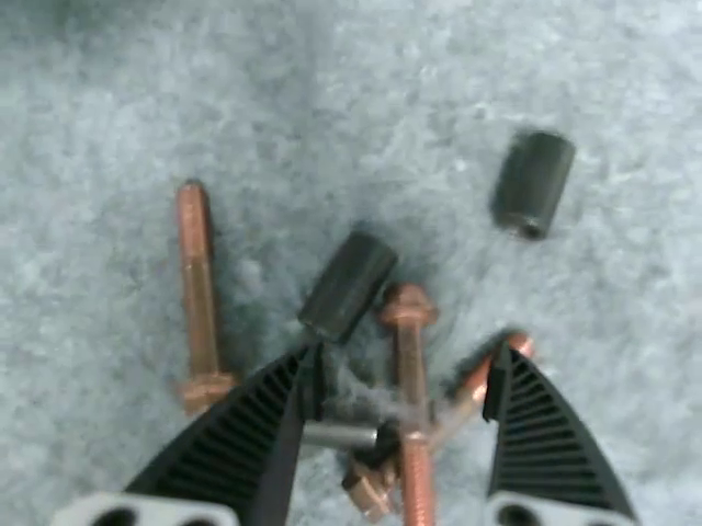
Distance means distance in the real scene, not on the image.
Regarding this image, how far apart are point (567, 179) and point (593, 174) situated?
0.010m

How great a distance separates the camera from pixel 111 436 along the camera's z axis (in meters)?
0.147

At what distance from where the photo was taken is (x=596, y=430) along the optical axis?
0.156 m

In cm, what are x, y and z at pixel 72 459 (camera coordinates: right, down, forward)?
(-8.5, 5.8, 14.5)

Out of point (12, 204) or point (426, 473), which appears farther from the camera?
point (12, 204)

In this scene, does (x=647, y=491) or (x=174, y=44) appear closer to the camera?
(x=647, y=491)

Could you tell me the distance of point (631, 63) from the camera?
191 millimetres

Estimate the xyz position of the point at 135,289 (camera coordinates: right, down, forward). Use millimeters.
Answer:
(-73, 8, 158)

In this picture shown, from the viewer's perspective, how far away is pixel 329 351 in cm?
15.7

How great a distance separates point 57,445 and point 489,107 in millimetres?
179

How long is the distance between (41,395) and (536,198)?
164 millimetres

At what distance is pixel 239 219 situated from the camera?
166 millimetres

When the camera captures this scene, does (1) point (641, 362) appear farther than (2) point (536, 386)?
Yes

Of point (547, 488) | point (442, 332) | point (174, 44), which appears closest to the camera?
point (547, 488)

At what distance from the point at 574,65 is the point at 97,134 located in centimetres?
17.5

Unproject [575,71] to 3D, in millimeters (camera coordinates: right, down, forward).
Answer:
(80, -73, 188)

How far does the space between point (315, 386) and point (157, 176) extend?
0.097m

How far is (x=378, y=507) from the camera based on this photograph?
0.451 feet

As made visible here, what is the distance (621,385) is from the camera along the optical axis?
0.523ft

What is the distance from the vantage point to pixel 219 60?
0.591 ft

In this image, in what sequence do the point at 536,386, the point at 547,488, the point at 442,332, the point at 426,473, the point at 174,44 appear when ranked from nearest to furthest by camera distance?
the point at 547,488 → the point at 536,386 → the point at 426,473 → the point at 442,332 → the point at 174,44

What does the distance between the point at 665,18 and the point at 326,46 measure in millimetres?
137

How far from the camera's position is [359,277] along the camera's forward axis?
0.485ft
